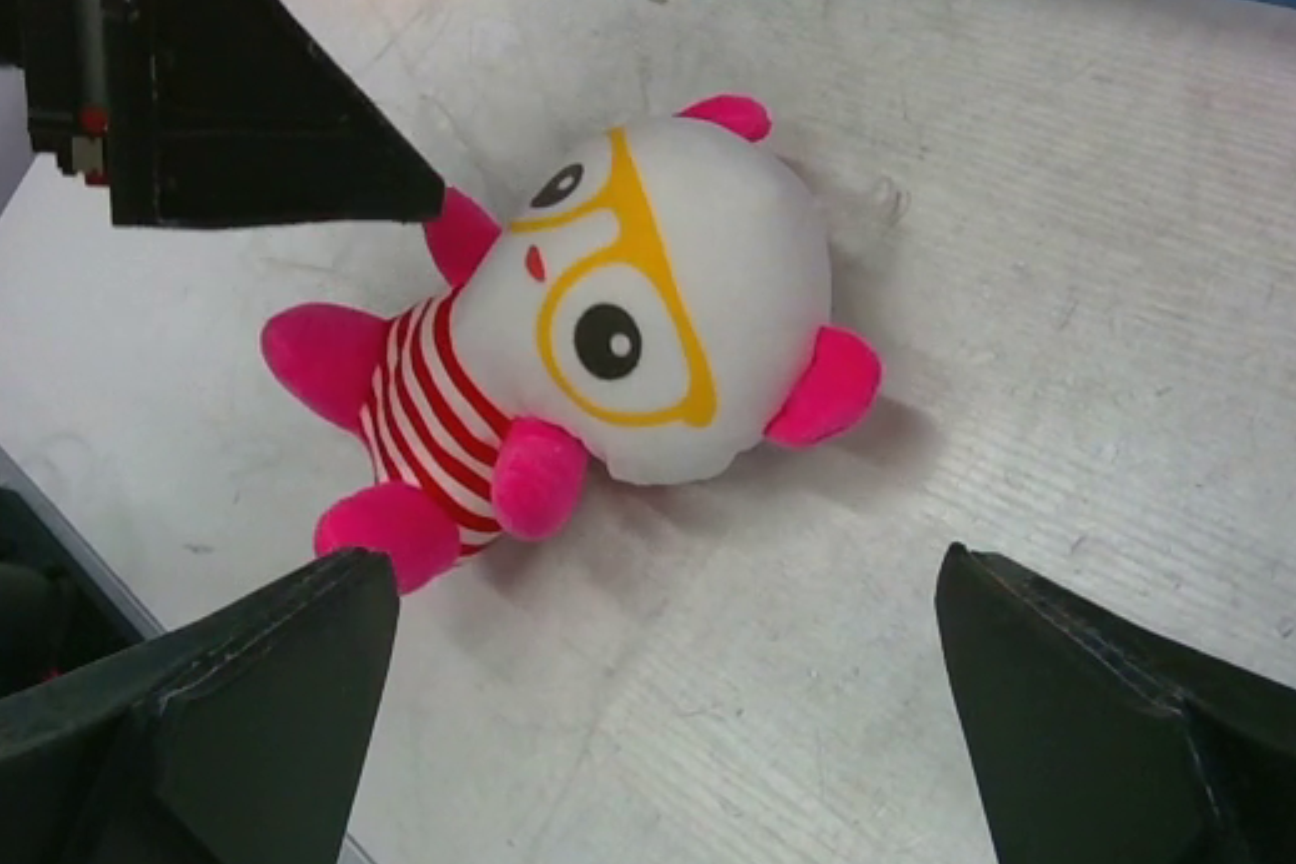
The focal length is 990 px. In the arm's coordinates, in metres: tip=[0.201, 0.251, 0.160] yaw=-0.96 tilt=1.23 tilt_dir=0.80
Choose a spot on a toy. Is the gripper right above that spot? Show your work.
Toy: pixel (640, 325)
Where the gripper would land: (915, 652)
Gap right in the picture ≈ -0.052 m
Gap up in the picture ≈ 0.085 m
Picture right, in the arm's axes = (cos(yaw), sin(yaw)) = (cos(-0.96), sin(-0.96)) = (0.574, -0.819)
Picture up, in the arm's axes = (-sin(yaw), cos(yaw)) = (0.819, 0.574)
Move = gap right * picture right + gap up * picture up = -0.052 * (0.574, -0.819) + 0.085 * (0.819, 0.574) = (0.040, 0.091) m
Target = tip + move = (0.201, 0.251) + (0.040, 0.091) = (0.241, 0.342) m
Distance to move = sqrt(0.040^2 + 0.091^2) = 0.099 m
Lined up (within 0.02 m)? 0.099 >= 0.02, so no
